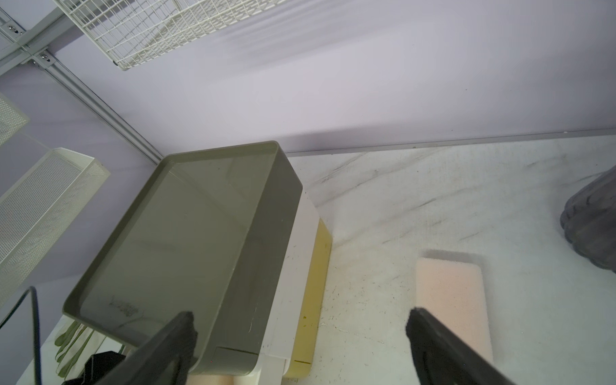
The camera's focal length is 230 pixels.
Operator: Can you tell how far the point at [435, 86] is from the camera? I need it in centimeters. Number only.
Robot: 38
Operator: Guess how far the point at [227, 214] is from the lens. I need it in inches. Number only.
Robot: 9
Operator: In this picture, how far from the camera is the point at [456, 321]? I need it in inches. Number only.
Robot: 11
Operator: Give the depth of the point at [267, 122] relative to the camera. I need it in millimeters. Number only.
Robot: 534
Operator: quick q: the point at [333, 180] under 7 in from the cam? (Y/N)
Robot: N
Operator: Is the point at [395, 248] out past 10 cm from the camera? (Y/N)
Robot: Y
